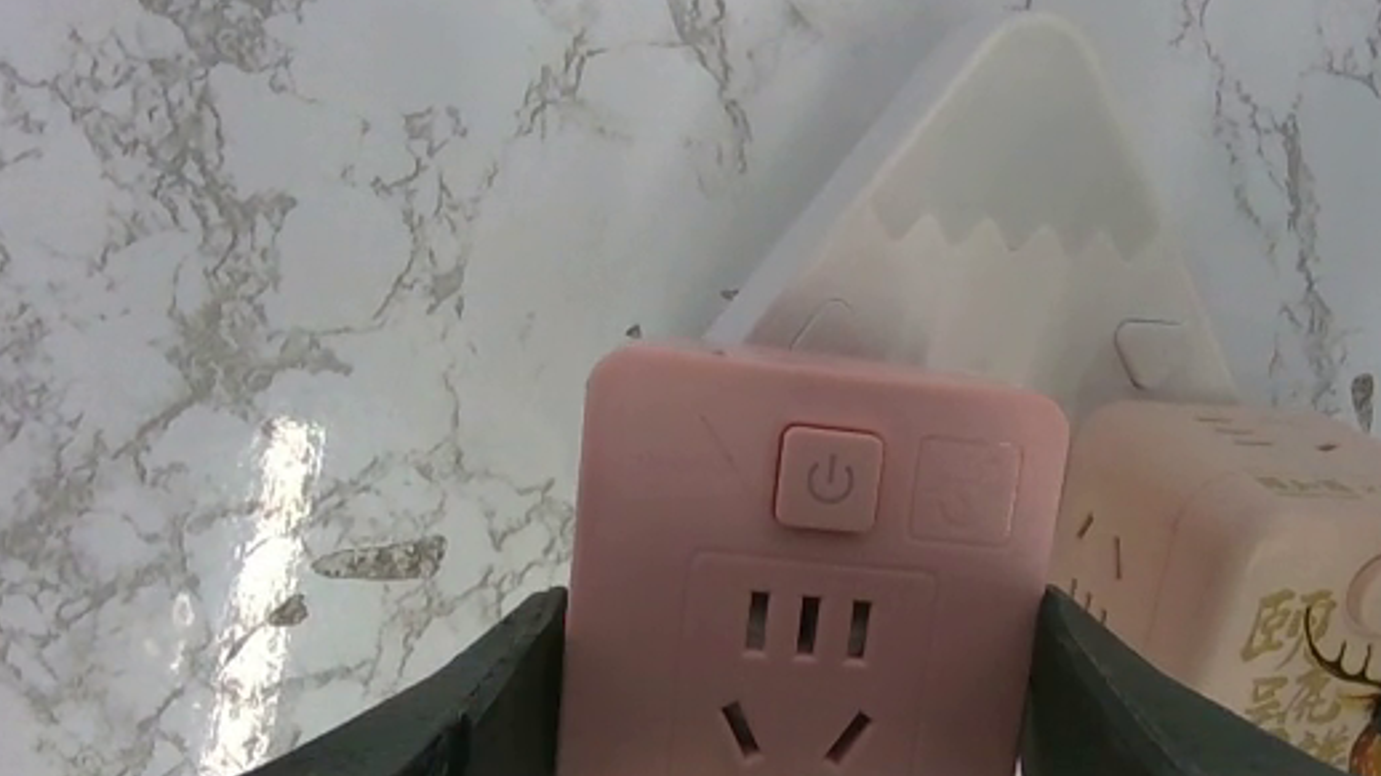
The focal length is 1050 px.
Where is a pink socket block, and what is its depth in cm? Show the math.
Location: (811, 553)
Opposite edges: (571, 572), (1035, 613)
Size in pixels = sqrt((1035 - 571)^2 + (613 - 572)^2) = 466 px
Real size: about 5.7 cm
Depth = focal length * real size / size in pixels = 1050 * 5.7 / 466 = 12.8 cm
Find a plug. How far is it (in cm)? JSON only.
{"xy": [1281, 558], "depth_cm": 15.2}
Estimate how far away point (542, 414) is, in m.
0.223
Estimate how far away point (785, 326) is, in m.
0.192
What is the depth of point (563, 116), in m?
0.220
